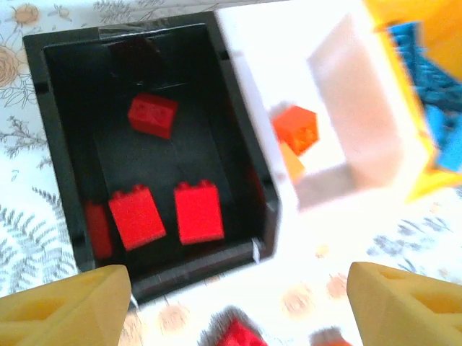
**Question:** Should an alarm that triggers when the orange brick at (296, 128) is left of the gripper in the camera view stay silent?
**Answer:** yes

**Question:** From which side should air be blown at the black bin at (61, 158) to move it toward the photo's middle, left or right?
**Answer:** left

